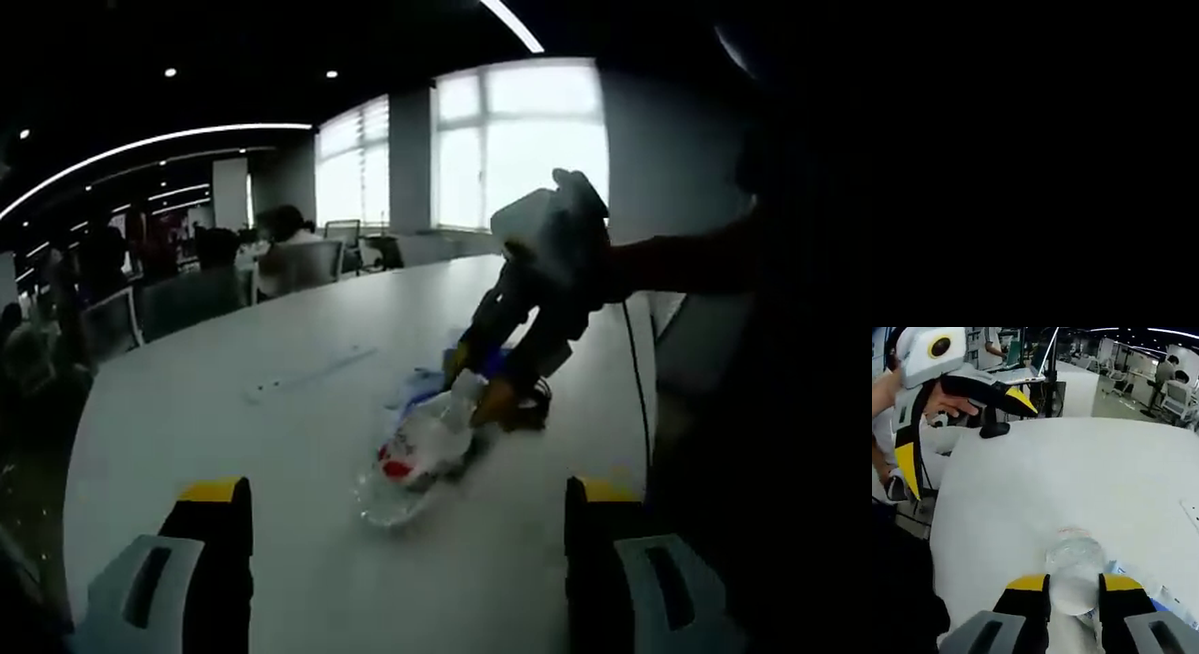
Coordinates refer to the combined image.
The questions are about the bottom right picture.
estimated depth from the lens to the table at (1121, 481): 363 mm.
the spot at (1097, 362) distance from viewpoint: 3470 mm.
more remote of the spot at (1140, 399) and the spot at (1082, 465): The spot at (1140, 399).
